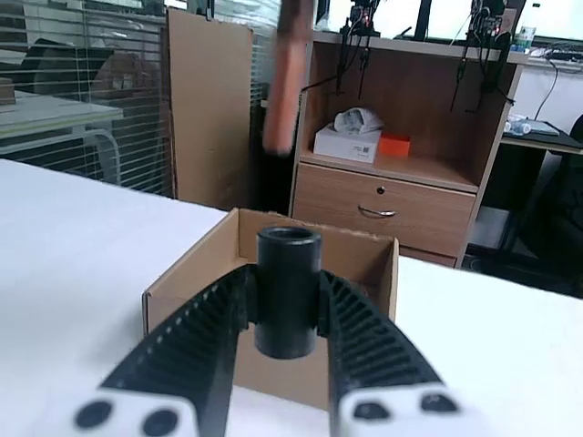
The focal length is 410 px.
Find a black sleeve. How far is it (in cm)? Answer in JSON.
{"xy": [287, 294], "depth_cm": 11.9}
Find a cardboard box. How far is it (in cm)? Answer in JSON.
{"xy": [188, 279], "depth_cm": 28.1}
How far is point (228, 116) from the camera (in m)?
1.078
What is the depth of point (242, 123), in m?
1.157
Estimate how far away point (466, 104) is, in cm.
103.8
